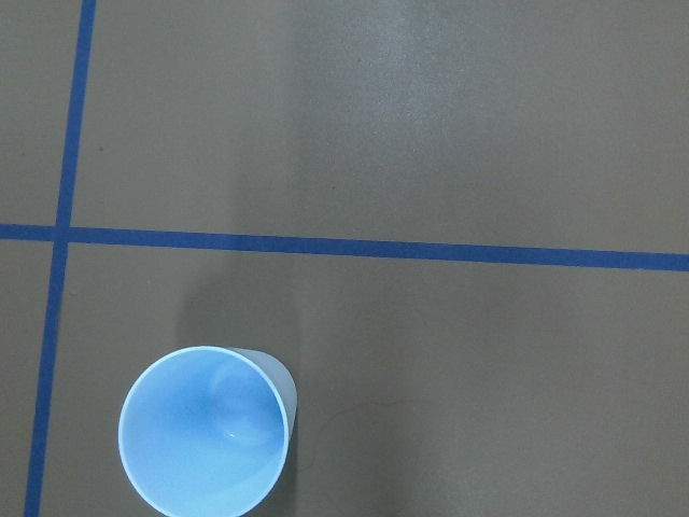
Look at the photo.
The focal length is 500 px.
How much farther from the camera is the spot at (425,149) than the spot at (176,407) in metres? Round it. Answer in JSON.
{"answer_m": 0.04}

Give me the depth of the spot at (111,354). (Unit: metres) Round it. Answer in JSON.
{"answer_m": 0.31}

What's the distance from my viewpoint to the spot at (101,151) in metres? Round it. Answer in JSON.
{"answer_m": 0.32}

